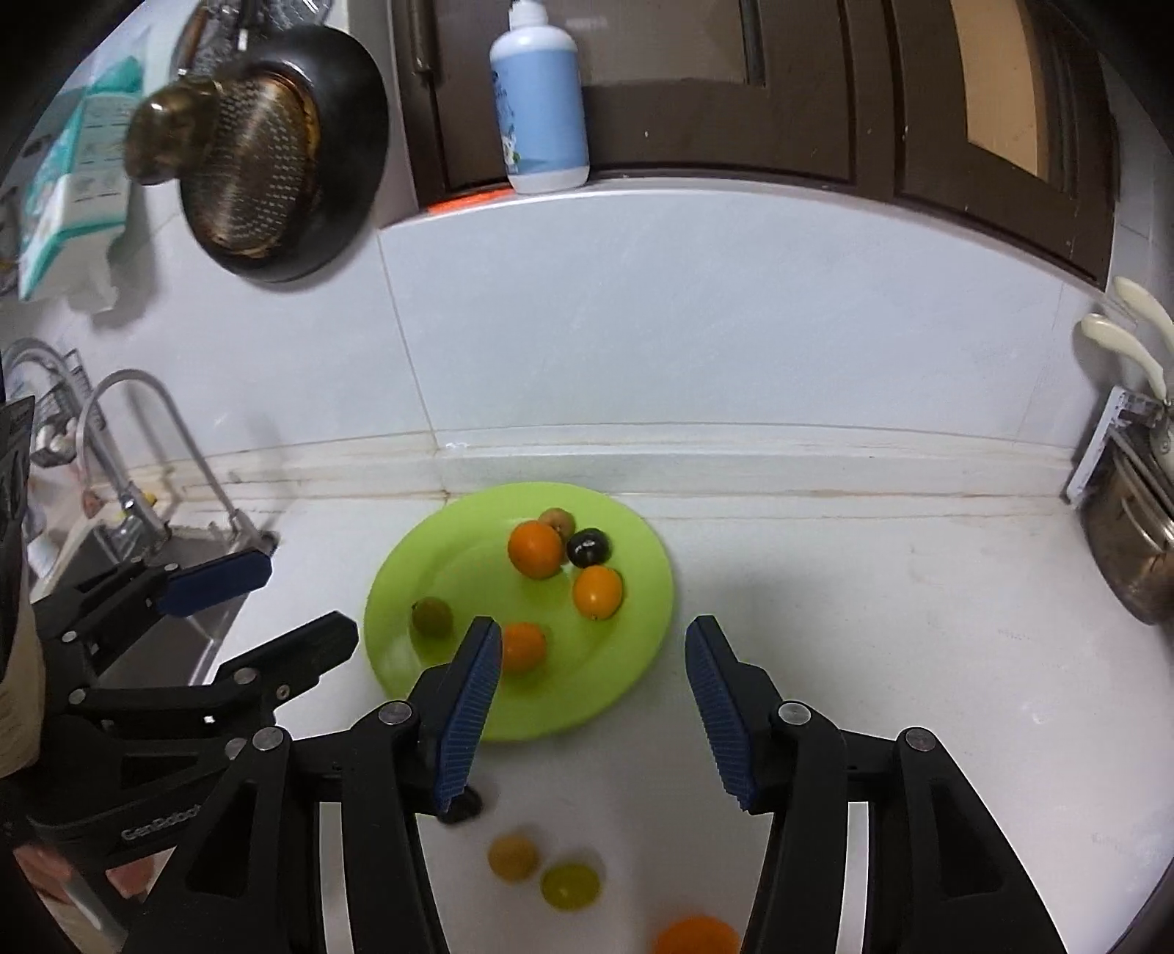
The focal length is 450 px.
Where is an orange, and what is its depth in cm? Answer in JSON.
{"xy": [536, 544], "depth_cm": 30.1}
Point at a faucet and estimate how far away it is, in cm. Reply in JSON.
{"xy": [238, 518], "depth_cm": 35.6}
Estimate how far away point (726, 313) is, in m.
0.29
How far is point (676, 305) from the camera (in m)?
0.29
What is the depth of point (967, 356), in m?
0.27
